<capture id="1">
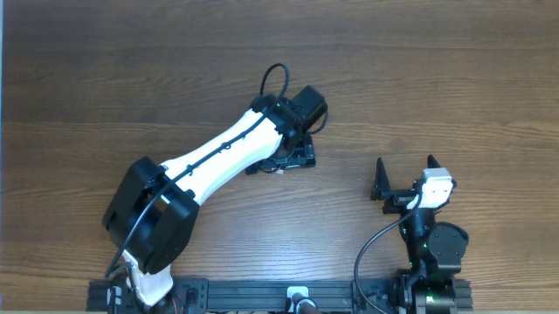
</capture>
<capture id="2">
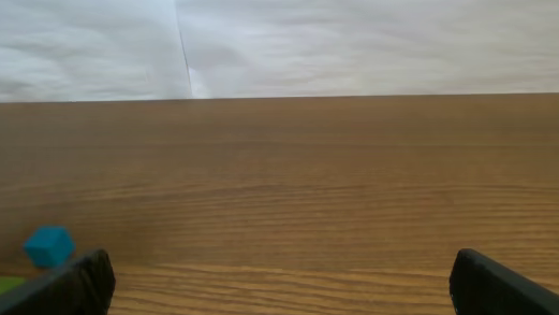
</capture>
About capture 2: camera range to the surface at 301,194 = 402 millimeters
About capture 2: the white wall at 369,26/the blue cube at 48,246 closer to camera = the blue cube
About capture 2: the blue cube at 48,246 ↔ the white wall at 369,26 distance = 514 millimeters
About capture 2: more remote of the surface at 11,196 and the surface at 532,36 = the surface at 532,36
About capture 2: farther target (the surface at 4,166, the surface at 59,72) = the surface at 59,72
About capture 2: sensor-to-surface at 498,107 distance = 559 millimeters
